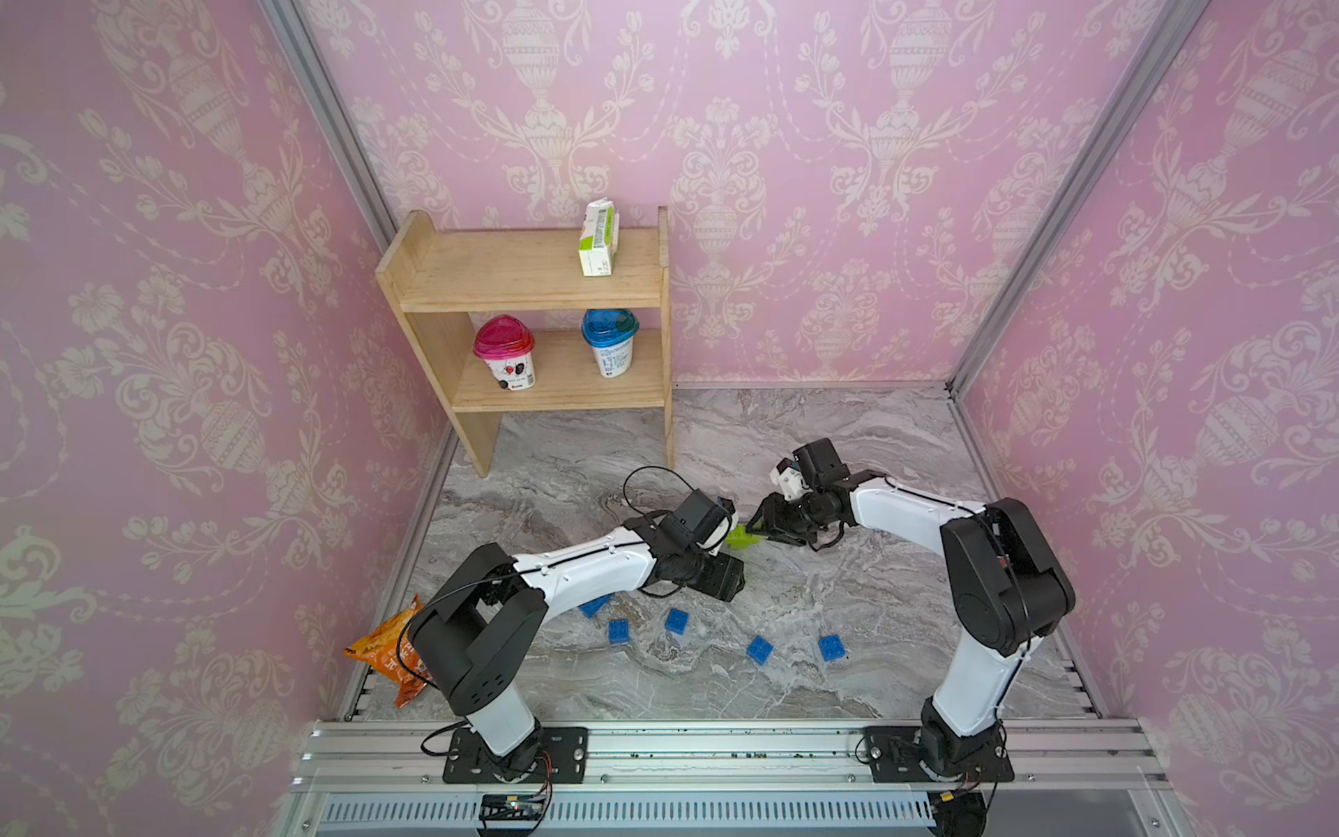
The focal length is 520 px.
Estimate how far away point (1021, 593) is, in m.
0.470
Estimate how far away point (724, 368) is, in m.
1.227
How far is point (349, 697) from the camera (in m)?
0.859
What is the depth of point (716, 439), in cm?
112.9
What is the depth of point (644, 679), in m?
0.824
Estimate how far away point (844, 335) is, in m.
1.151
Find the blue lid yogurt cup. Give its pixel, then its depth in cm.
(612, 331), 87.8 cm
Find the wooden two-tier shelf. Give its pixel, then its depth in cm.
(422, 262), 80.1 cm
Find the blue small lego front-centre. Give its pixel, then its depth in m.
(759, 649), 0.834 m
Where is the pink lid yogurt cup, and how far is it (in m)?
(505, 342), 0.847 m
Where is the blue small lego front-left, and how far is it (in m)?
(618, 630), 0.855 m
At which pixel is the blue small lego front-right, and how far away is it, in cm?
(833, 649), 83.5 cm
